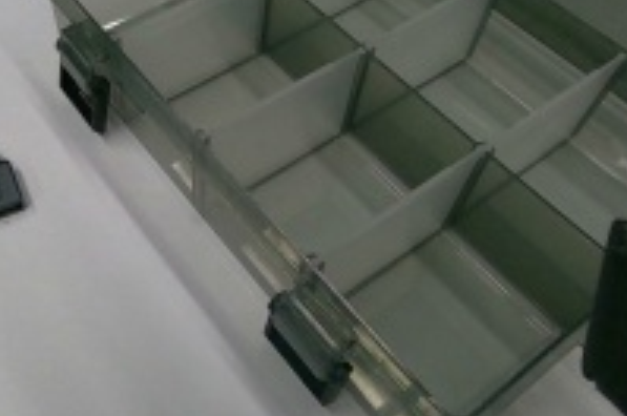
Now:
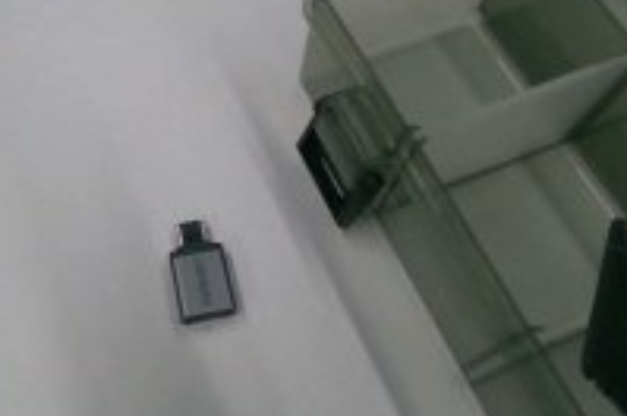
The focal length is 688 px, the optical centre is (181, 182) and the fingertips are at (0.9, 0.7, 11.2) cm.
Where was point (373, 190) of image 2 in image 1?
[104, 90]
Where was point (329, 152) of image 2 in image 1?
[73, 78]
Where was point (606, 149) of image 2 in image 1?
[290, 54]
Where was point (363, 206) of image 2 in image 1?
[105, 107]
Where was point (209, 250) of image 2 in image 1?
out of view
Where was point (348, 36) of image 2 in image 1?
out of view
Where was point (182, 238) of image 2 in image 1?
out of view
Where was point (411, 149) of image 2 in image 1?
[113, 50]
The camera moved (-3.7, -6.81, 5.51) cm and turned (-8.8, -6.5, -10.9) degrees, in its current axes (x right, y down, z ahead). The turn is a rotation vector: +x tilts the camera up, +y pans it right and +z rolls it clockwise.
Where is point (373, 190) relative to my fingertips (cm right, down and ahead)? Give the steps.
Match in image 1: (104, 90)
Lens distortion: small
Corrected for the turn = (104, 90) rotated by (8.8, 6.5, 10.9) degrees = (210, -25)
Disparity in y = -25 − 190 = -215 px
Pixels from centre = -25 − 182 = -207 px
Depth = (focal length × move down − pixels from centre × move ahead) ÷ disparity = (688 × (-6.81) − (-207) × 5.51) ÷ (-215) = (-4685.28 − (-1140.57)) ÷ (-215) = -3544.71 ÷ (-215) = 16.5 cm
Right of the camera = (x − centre x) × depth ÷ focal length = (373 − 181) × 16.5 ÷ 688 = 4.6 cm
Down from the camera = (y − centre y) × depth ÷ focal length = (190 − 182) × 16.5 ÷ 688 = 0.2 cm
From the fingertips = (right, down, depth) − fingertips = (4.6, 0.2, 16.5) − (0.9, 0.7, 11.2) = (3.7, -0.5, 5.3) cm
If I closed now, would that point be between the fingertips? no
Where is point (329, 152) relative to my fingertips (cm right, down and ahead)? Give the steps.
Match in image 1: (73, 78)
Lens distortion: small
Corrected for the turn = (73, 78) rotated by (8.8, 6.5, 10.9) degrees = (181, -43)
Disparity in y = -43 − 152 = -195 px
Pixels from centre = -43 − 182 = -225 px
Depth = (focal length × move down − pixels from centre × move ahead) ÷ disparity = (688 × (-6.81) − (-225) × 5.51) ÷ (-195) = (-4685.28 − (-1239.75)) ÷ (-195) = -3445.53 ÷ (-195) = 17.7 cm
Right of the camera = (x − centre x) × depth ÷ focal length = (329 − 181) × 17.7 ÷ 688 = 3.8 cm
Down from the camera = (y − centre y) × depth ÷ focal length = (152 − 182) × 17.7 ÷ 688 = -0.8 cm
From the fingertips = (right, down, depth) − fingertips = (3.8, -0.8, 17.7) − (0.9, 0.7, 11.2) = (2.9, -1.5, 6.5) cm
If I closed now, would that point be between the fingertips? no
